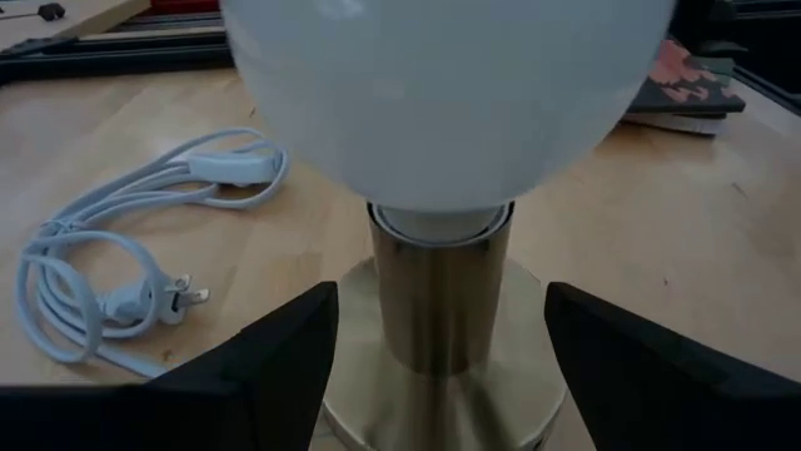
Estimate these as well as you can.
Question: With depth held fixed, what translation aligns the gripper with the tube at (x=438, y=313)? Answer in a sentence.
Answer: Along its own axes, the gripper should go toward the tube at (x=438, y=313) by 0 mm to the left and 4 mm down.

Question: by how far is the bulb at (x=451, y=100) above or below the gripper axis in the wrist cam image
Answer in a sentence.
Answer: In the tool frame, the bulb at (x=451, y=100)'s up/down displacement from the approach line is 53 mm up.

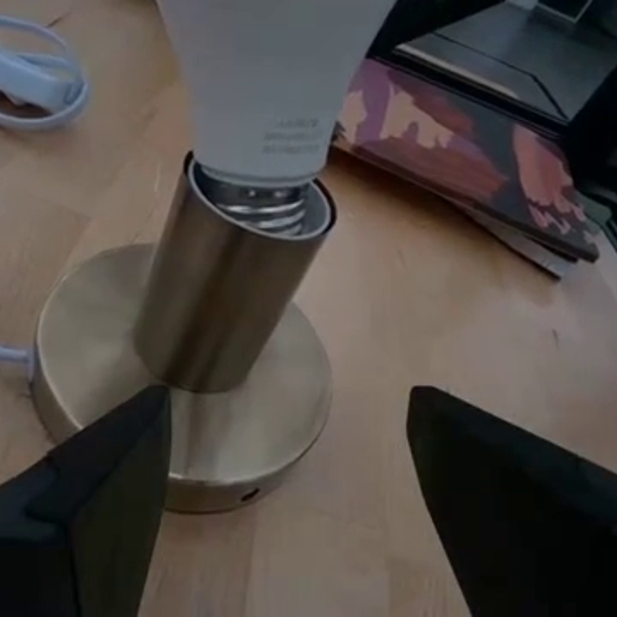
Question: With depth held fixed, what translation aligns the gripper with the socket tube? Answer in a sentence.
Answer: Along its own axes, the gripper should go toward the socket tube by 14 mm to the left and 16 mm up.

